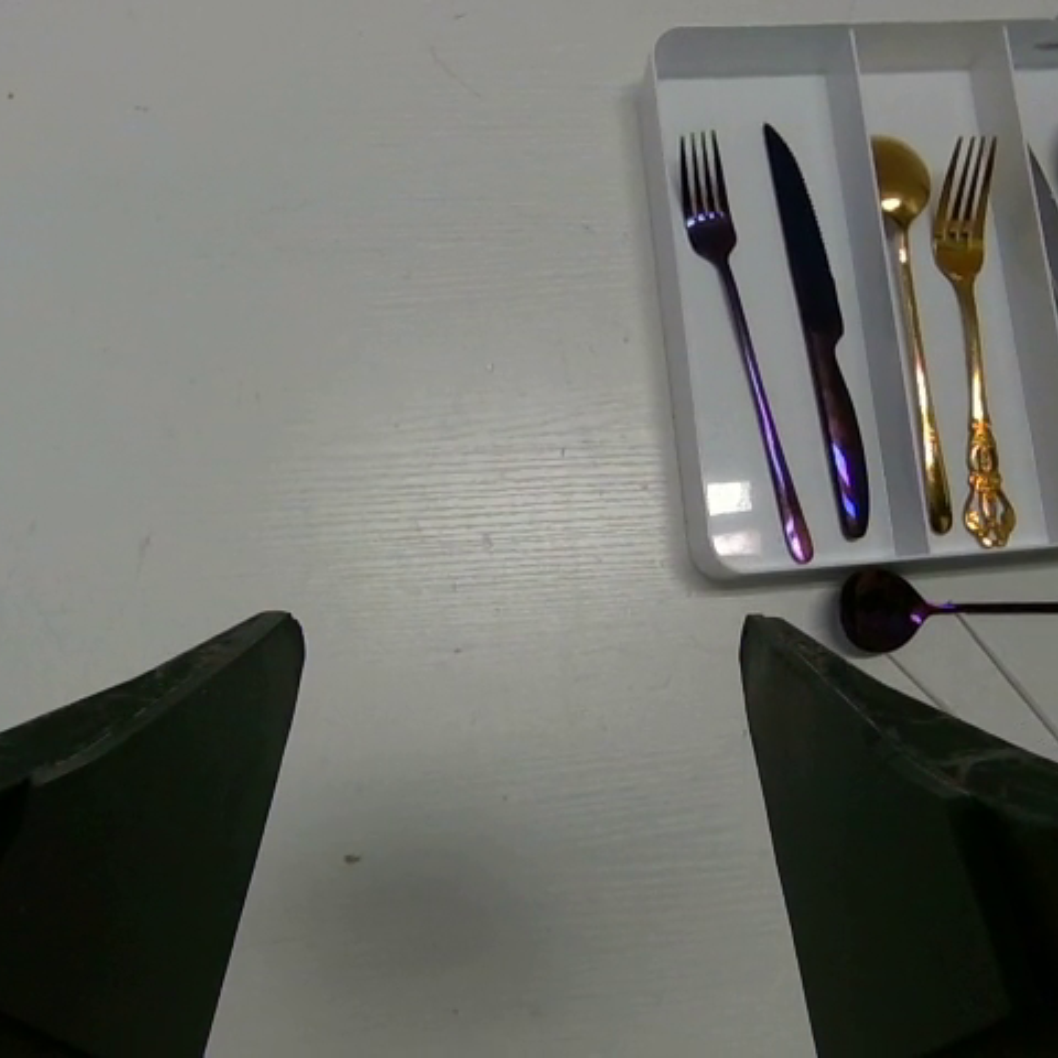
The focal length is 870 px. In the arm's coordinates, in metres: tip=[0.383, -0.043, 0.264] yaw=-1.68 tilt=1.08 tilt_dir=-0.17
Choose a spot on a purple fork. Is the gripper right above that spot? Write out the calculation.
Purple fork: pixel (741, 331)
Where the gripper would land: (475, 677)
Error right in the picture ~ 0.126 m
Error up in the picture ~ 0.167 m
Picture right, in the arm's axes = (cos(yaw), sin(yaw)) = (cos(-1.68), sin(-1.68)) = (-0.109, -0.994)
Picture up, in the arm's axes = (-sin(yaw), cos(yaw)) = (0.994, -0.109)
Move = error right * picture right + error up * picture up = 0.126 * (-0.109, -0.994) + 0.167 * (0.994, -0.109) = (0.152, -0.143) m
New position = tip + move = (0.383, -0.043) + (0.152, -0.143) = (0.535, -0.186) m
Length of the move = sqrt(0.152**2 + (-0.143)**2) = 0.209 m
Lined up (within 0.02 m)? 0.209 >= 0.02, so no
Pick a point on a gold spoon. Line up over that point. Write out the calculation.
Gold spoon: pixel (913, 309)
Where the gripper would land: (475, 677)
Error right in the picture ~ 0.213 m
Error up in the picture ~ 0.181 m
Picture right, in the arm's axes = (cos(yaw), sin(yaw)) = (cos(-1.68), sin(-1.68)) = (-0.109, -0.994)
Picture up, in the arm's axes = (-sin(yaw), cos(yaw)) = (0.994, -0.109)
Move = error right * picture right + error up * picture up = 0.213 * (-0.109, -0.994) + 0.181 * (0.994, -0.109) = (0.157, -0.231) m
New position = tip + move = (0.383, -0.043) + (0.157, -0.231) = (0.540, -0.274) m
Length of the move = sqrt(0.157**2 + (-0.231)**2) = 0.279 m
Lined up before moving (within 0.02 m)? 0.279 >= 0.02, so no
